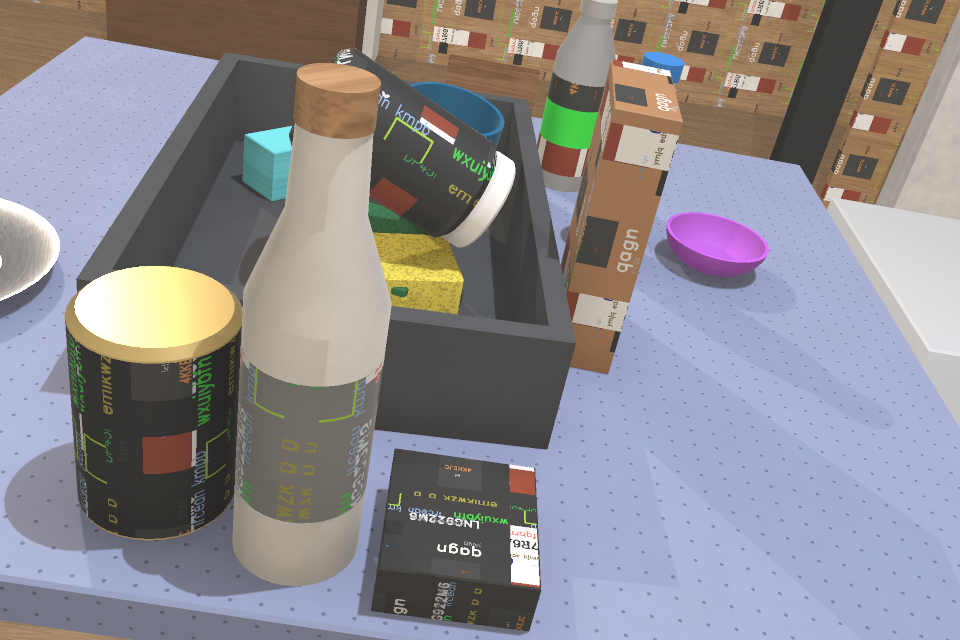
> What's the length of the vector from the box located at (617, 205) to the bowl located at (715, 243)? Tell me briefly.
~0.273 metres
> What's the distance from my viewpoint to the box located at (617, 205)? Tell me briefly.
Roughly 0.567 metres from the viewpoint.
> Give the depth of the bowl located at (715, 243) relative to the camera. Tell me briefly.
I'd say 0.812 metres.
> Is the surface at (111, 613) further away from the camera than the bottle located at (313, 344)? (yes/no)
Yes
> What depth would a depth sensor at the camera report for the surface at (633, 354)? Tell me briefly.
Depth: 0.656 metres.
